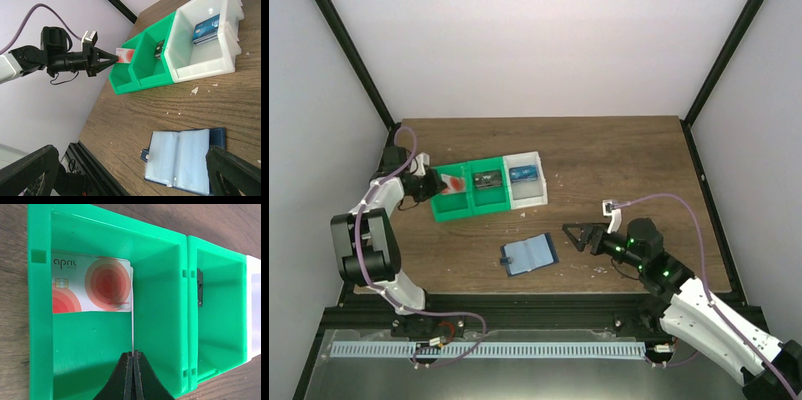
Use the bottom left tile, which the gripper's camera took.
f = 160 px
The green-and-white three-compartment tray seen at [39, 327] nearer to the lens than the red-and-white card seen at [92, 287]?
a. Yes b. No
a. Yes
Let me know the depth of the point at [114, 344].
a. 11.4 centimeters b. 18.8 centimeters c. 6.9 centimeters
b. 18.8 centimeters
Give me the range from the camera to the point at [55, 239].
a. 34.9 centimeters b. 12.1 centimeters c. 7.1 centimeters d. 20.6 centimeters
b. 12.1 centimeters
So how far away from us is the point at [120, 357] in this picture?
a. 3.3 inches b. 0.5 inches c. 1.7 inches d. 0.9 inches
a. 3.3 inches
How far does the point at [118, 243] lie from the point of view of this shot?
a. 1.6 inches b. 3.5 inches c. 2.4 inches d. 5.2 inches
d. 5.2 inches
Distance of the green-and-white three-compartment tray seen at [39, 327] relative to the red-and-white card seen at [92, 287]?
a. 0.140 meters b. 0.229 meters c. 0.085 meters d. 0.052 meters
c. 0.085 meters
